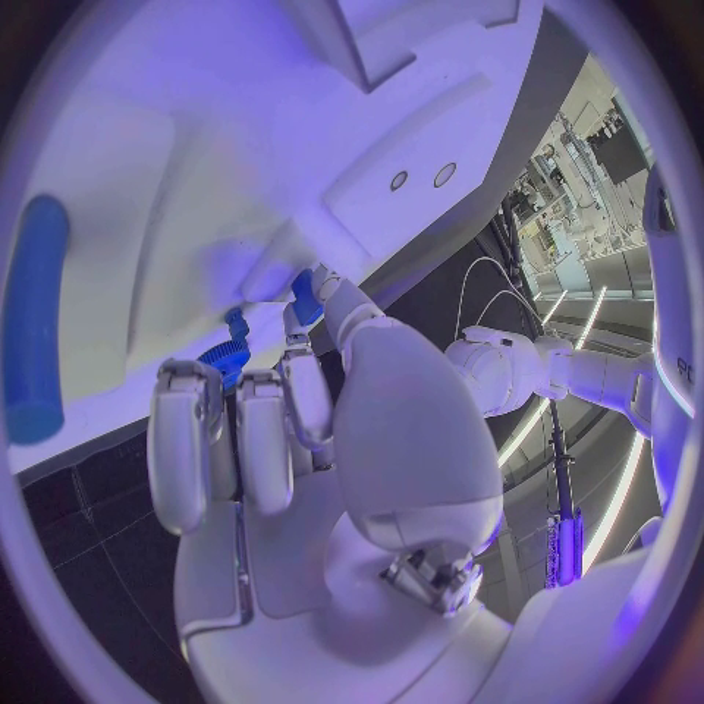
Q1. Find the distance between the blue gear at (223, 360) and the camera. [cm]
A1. 14.9

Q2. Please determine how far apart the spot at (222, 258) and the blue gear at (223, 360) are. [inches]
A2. 3.5

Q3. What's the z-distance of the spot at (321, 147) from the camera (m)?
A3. 0.066

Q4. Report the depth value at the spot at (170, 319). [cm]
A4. 8.5

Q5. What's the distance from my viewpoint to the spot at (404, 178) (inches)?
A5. 3.9

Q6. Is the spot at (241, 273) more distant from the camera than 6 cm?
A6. yes

